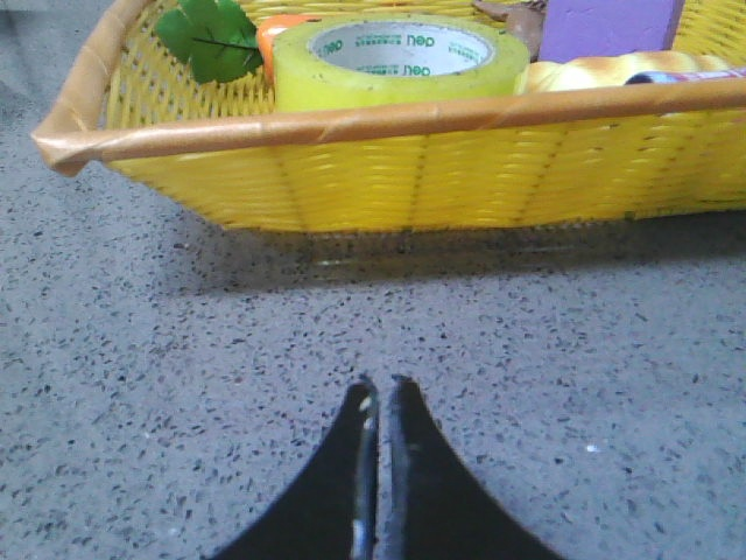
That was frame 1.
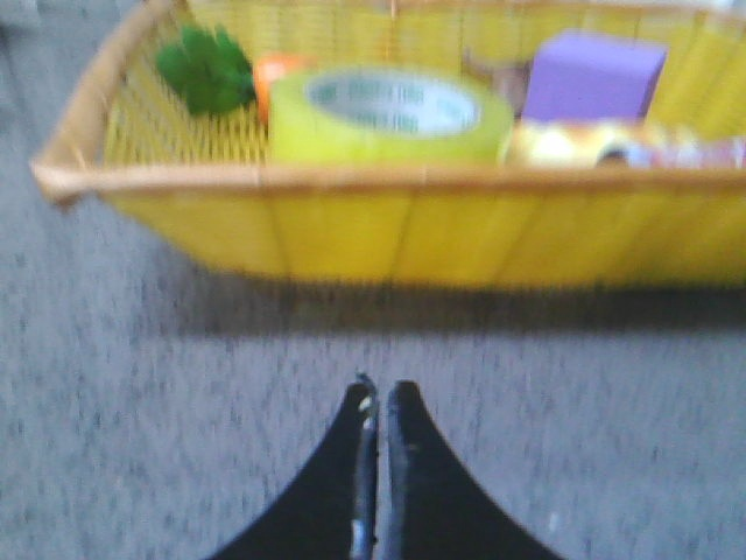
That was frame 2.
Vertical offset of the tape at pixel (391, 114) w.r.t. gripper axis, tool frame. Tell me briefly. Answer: Offset is 4.0 cm up.
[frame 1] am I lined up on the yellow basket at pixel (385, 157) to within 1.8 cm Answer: no
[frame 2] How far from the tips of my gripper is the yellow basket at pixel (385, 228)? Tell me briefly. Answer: Approximately 9.0 cm.
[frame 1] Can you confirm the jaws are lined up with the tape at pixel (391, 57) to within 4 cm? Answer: no
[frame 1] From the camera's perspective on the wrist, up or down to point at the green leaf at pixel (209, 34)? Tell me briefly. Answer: Up.
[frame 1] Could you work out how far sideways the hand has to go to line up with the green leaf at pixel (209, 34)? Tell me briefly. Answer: Best guess: 8.9 cm to the left.
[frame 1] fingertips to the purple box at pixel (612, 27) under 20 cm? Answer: no
